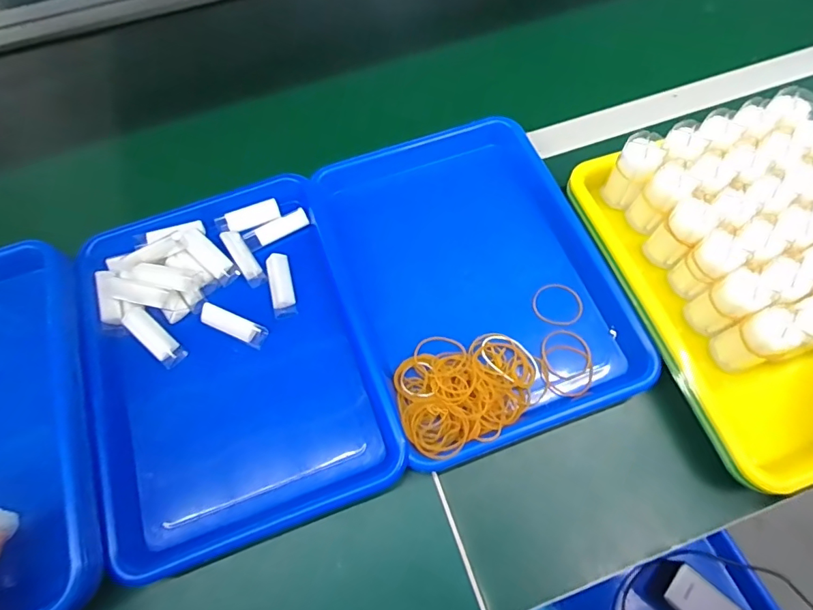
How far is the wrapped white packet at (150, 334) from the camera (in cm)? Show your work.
Edges: (122, 303), (179, 361)
Physical size ≈ 7.8 cm
Size in pixels = √((179 - 122)² + (361 - 303)²) = 81 px
Focal length ≈ 460 px
Distance = focal length · physical size / size in pixels = 460 · 7.8 / 81 = 44.3 cm
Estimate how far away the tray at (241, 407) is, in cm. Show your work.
Edges: (158, 216), (266, 537)
Physical size ≈ 32.5 cm
Size in pixels = √((266 - 158)² + (537 - 216)²) = 339 px
Distance = focal length · physical size / size in pixels = 460 · 32.5 / 339 = 44.1 cm
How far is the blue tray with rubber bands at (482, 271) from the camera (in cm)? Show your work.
Edges: (433, 134), (542, 431)
Physical size ≈ 32.1 cm
Size in pixels = √((542 - 433)² + (431 - 134)²) = 316 px
Distance = focal length · physical size / size in pixels = 460 · 32.1 / 316 = 46.7 cm
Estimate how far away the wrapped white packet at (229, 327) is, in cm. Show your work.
Edges: (201, 309), (264, 338)
Physical size ≈ 6.8 cm
Size in pixels = √((264 - 201)² + (338 - 309)²) = 69 px
Distance = focal length · physical size / size in pixels = 460 · 6.8 / 69 = 45.3 cm
